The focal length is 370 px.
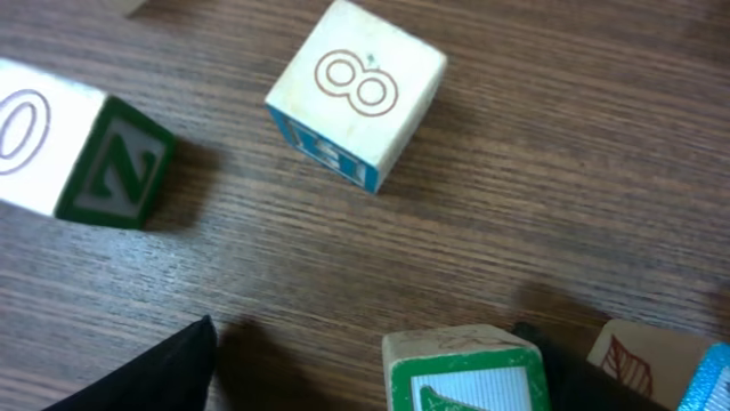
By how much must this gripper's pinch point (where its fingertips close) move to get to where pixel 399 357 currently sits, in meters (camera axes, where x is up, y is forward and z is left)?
(0.004, -0.021, -0.008)

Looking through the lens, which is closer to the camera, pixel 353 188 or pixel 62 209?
pixel 62 209

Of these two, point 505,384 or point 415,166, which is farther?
point 415,166

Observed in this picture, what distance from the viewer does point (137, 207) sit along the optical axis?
0.335ft

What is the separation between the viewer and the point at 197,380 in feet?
0.28

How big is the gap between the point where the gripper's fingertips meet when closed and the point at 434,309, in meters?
0.02

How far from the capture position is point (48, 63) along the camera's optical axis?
0.386ft

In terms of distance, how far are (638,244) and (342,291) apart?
0.282ft

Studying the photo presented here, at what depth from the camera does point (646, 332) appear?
86 millimetres

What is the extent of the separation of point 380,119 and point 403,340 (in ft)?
0.17

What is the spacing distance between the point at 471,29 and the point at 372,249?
0.254 ft

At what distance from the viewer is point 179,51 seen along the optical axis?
118mm

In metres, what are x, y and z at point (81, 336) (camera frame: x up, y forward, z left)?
(-0.037, 0.103, 0.079)

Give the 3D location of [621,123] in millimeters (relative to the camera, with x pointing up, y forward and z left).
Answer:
(25, 112, -79)

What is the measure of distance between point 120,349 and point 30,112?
6.5 centimetres

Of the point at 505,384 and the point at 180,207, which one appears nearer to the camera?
the point at 505,384

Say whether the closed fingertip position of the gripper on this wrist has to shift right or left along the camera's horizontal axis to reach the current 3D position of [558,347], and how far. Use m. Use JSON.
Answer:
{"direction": "right", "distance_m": 0.041}

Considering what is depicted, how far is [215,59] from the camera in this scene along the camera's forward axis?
0.12 metres

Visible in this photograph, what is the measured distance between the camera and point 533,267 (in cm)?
10.5

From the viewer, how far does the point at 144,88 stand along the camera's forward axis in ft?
0.38

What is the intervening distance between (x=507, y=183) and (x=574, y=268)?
0.100 ft

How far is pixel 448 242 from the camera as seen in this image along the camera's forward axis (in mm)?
106

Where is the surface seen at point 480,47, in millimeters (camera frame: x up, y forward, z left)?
(50, 117, -38)

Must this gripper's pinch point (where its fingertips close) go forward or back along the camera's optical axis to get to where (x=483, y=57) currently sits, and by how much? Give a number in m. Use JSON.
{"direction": "forward", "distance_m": 0.022}

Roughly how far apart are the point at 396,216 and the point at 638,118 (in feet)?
0.27
